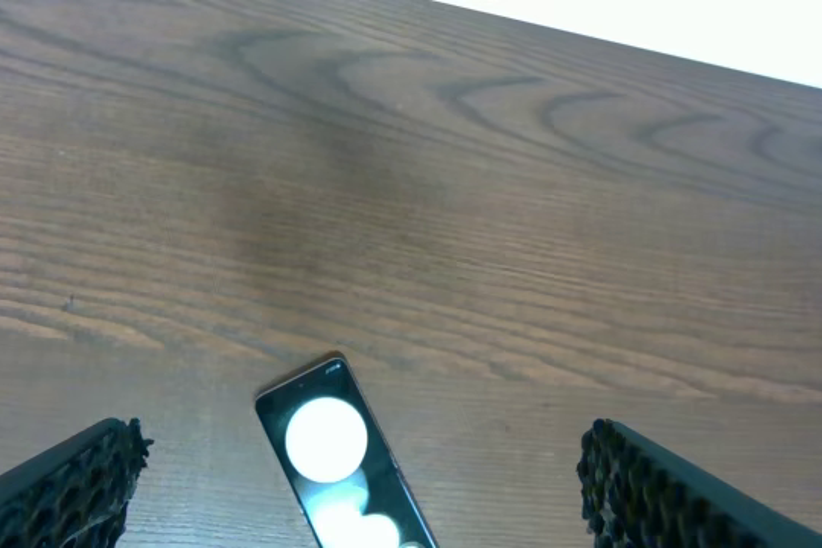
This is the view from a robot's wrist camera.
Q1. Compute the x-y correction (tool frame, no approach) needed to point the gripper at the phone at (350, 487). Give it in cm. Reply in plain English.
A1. 0.8 centimetres left and 20.5 centimetres down to line up with the phone at (350, 487).

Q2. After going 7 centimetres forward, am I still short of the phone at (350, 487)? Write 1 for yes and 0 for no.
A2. 1

